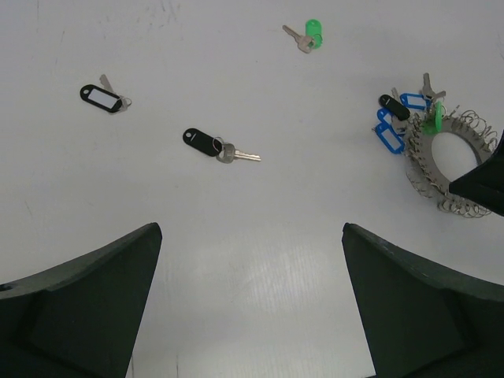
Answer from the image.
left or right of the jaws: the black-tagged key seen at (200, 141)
Left
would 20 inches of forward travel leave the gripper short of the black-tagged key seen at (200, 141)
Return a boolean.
False
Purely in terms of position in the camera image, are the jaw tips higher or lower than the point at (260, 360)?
Higher
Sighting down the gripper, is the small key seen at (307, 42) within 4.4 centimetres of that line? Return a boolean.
False
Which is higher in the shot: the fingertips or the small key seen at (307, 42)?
The small key seen at (307, 42)
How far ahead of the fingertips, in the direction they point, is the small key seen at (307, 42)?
353 millimetres
